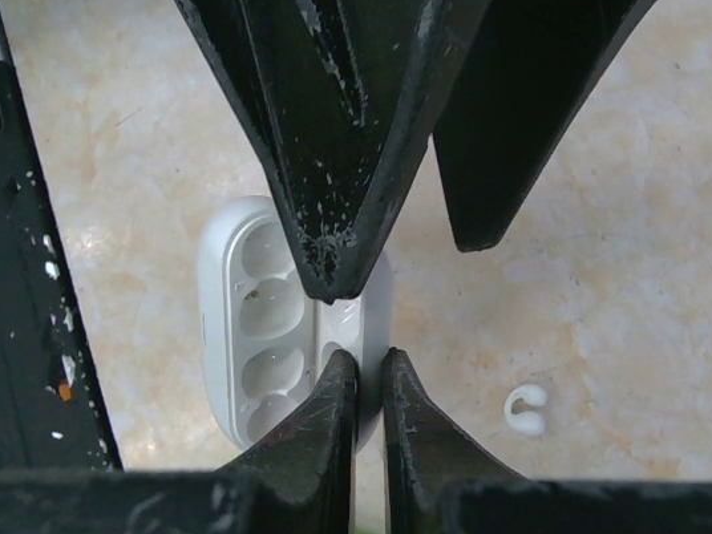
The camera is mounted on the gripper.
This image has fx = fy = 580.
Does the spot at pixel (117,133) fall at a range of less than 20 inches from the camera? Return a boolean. true
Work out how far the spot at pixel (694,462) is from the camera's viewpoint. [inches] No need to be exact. 12 inches
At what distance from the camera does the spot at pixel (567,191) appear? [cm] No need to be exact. 34 centimetres
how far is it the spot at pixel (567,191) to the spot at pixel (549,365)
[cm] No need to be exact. 11 centimetres
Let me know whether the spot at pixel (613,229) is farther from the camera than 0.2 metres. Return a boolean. true
